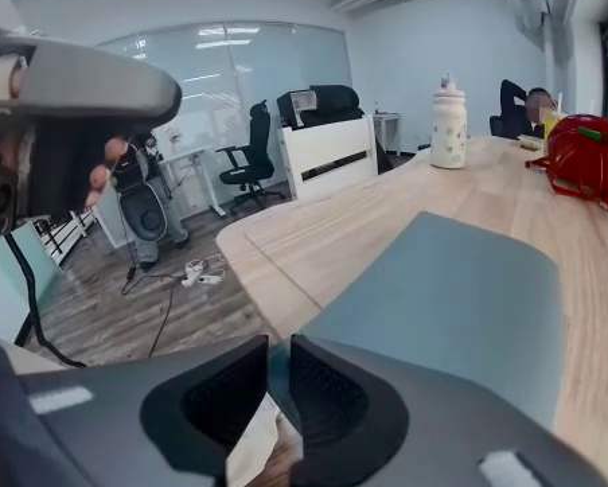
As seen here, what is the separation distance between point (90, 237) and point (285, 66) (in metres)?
3.948

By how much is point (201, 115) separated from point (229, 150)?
0.623 meters

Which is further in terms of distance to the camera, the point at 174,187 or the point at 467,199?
the point at 174,187

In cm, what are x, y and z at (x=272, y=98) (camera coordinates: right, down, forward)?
(-40.2, -203.0, 243.8)

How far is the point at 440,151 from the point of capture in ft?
1.237

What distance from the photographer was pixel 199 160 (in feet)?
6.535

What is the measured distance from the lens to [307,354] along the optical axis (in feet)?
0.284

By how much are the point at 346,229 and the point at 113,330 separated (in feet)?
4.997

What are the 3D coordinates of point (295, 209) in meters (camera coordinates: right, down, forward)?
(-0.013, -0.053, 0.311)

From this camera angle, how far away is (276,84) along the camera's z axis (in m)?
2.375

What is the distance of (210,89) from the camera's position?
194.5cm

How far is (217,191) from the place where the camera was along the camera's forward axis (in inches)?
93.62

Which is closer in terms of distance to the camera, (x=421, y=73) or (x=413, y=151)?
(x=421, y=73)

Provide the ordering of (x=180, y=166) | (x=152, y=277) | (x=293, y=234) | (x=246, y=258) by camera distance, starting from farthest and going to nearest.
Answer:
(x=180, y=166)
(x=152, y=277)
(x=293, y=234)
(x=246, y=258)

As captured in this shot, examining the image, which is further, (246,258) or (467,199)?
(467,199)

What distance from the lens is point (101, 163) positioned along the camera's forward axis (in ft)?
0.259

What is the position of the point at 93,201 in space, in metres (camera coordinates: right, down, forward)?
(-0.132, -0.026, 0.087)

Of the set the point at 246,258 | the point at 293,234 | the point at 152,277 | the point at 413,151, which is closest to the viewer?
the point at 246,258

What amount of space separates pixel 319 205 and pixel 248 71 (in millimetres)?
2920

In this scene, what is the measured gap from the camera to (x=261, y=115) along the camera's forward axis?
1.891 metres

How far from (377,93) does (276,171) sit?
7.582 ft

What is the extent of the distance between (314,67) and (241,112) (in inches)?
57.61

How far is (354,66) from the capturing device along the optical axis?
2949mm
